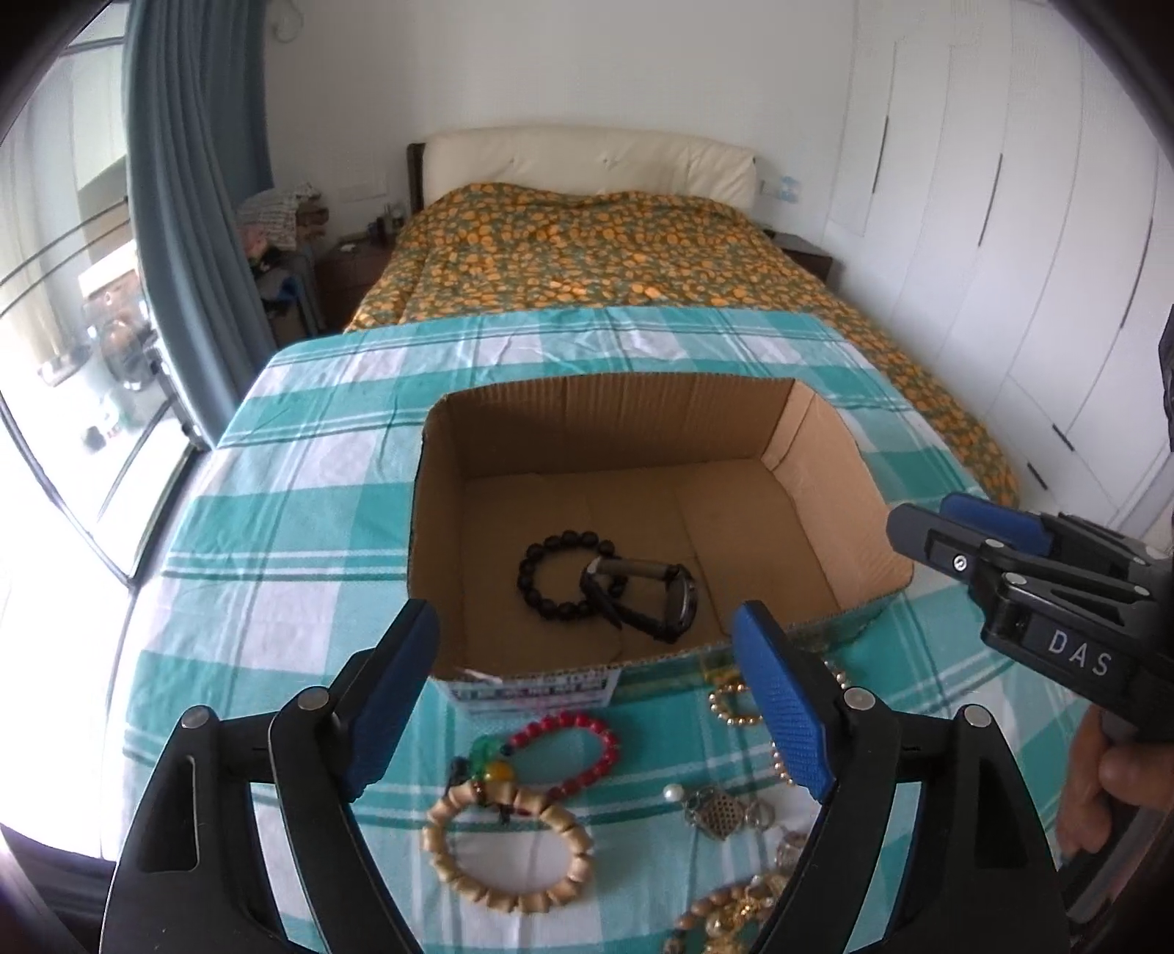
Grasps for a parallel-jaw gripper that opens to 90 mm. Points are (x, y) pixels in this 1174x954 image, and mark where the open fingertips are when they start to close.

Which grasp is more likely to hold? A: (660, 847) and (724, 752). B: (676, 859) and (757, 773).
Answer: B

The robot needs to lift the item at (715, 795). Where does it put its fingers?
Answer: [[685, 845], [741, 781]]

